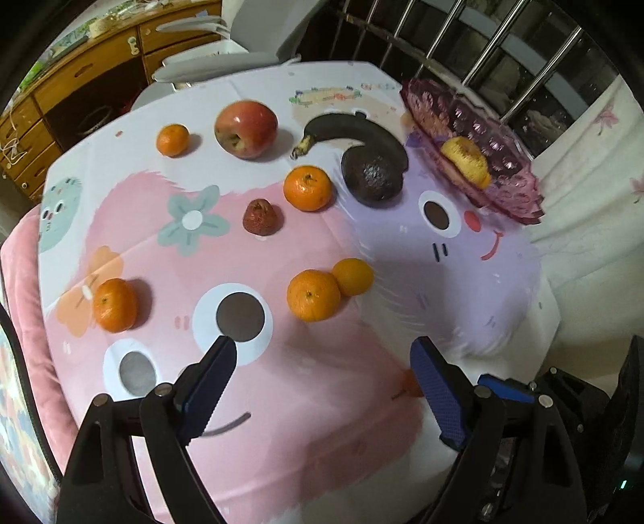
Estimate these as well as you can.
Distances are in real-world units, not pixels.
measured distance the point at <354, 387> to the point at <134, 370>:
19 centimeters
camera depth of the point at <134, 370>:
16 centimeters
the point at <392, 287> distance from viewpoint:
23 centimeters
